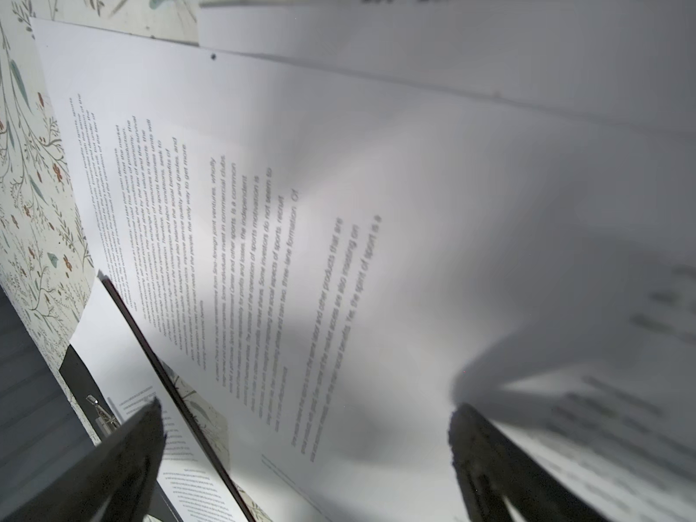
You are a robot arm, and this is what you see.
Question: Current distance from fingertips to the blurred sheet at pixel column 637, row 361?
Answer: about 8.7 centimeters

